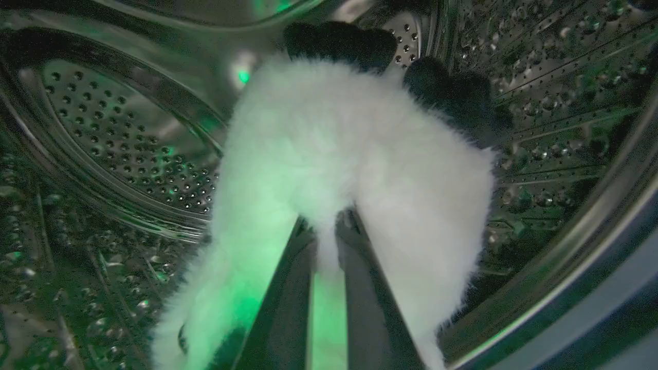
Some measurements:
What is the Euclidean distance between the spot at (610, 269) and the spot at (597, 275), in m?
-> 0.006 meters
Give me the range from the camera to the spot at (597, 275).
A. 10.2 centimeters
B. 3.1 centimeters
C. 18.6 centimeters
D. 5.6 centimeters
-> A
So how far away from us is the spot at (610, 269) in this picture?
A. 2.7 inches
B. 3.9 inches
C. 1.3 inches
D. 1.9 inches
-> B
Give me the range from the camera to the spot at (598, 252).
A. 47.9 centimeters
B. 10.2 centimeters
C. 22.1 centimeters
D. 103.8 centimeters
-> B
